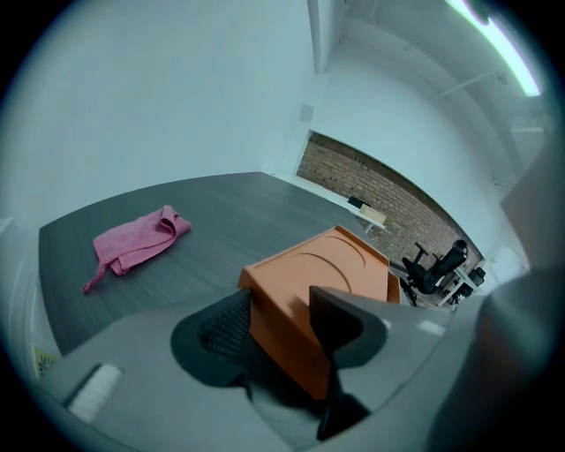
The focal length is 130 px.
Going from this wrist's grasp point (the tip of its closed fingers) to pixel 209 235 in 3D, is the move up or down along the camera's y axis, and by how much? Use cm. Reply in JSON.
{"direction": "up", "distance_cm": 3.2}

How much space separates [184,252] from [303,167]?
5.892ft

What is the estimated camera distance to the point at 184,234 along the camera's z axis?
0.681ft

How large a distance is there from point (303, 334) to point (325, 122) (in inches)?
74.10

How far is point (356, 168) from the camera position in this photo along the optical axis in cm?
154.3

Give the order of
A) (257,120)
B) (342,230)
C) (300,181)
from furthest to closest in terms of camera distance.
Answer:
1. (300,181)
2. (257,120)
3. (342,230)

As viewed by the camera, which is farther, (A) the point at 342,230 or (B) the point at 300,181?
(B) the point at 300,181

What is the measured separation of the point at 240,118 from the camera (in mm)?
526

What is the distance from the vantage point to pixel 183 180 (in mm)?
399

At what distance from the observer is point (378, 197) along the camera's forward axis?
1593 mm

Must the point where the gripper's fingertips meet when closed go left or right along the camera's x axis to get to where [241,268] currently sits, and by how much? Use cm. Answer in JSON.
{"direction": "left", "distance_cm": 6.5}

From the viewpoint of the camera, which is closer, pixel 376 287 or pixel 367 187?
pixel 376 287

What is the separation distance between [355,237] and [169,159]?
547 mm

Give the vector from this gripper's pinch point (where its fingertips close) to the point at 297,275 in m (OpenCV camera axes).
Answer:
(0.010, -0.004, 0.012)

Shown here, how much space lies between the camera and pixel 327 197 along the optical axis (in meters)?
1.063

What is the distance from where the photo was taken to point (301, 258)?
0.139 metres

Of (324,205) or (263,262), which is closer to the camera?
(263,262)

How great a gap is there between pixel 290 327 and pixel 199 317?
0.066 metres

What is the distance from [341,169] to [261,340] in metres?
1.904

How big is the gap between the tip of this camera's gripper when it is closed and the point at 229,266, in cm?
11.6

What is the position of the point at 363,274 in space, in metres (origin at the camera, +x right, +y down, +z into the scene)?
(0.120, 0.073, 0.166)

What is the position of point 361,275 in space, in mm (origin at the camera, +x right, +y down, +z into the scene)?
(114, 72, 161)

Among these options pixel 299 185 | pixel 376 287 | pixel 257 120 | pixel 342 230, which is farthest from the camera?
pixel 299 185

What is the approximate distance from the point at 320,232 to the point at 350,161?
1604 mm

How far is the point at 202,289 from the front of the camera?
0.470 feet

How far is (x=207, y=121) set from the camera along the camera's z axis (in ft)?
1.231

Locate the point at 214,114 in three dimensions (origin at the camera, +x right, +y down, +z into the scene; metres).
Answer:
(-0.236, -0.405, 0.386)
